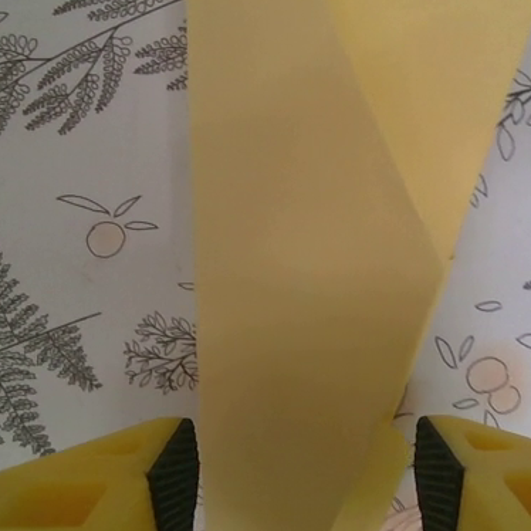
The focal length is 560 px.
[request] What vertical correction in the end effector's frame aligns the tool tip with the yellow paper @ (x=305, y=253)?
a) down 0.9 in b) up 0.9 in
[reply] b
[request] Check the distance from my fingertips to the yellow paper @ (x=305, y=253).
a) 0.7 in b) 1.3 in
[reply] b
